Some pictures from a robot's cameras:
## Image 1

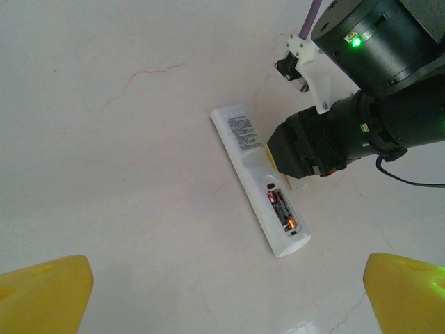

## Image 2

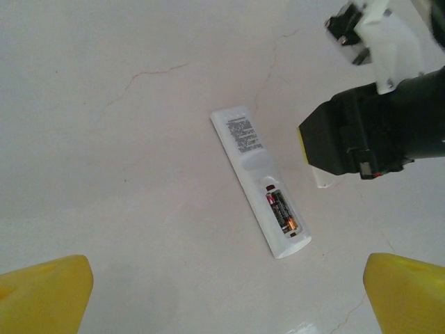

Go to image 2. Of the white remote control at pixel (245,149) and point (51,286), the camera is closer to point (51,286).
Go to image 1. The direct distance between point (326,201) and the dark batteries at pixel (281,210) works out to 9 cm.
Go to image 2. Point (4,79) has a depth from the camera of 27 cm.
